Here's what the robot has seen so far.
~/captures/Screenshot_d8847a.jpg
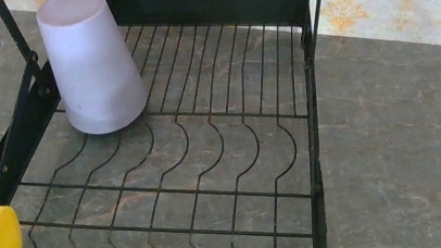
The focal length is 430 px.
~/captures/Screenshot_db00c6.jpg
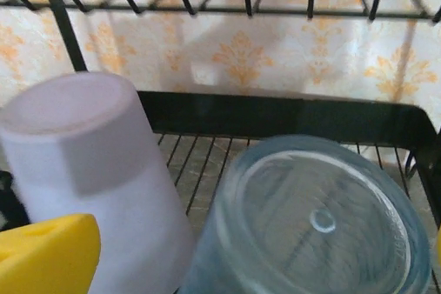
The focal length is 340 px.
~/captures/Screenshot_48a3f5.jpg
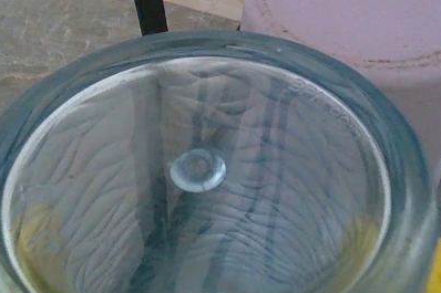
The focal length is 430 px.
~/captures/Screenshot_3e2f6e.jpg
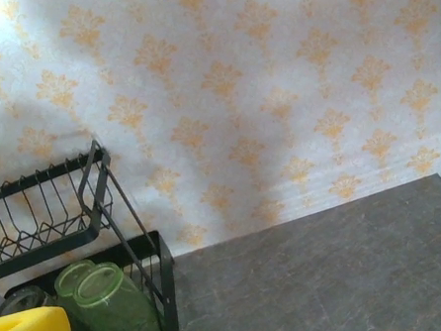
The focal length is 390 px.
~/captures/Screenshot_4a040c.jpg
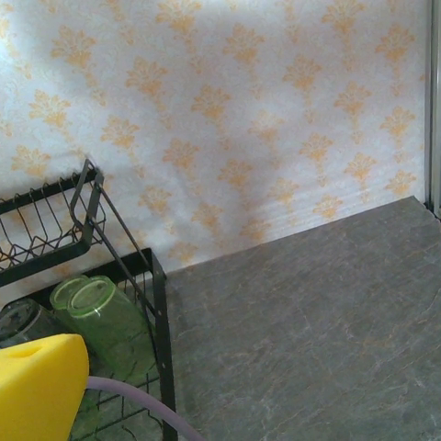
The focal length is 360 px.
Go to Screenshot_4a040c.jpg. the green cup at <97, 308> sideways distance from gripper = 205 millimetres left
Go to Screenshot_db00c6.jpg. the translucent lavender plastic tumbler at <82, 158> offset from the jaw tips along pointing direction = 51 millimetres
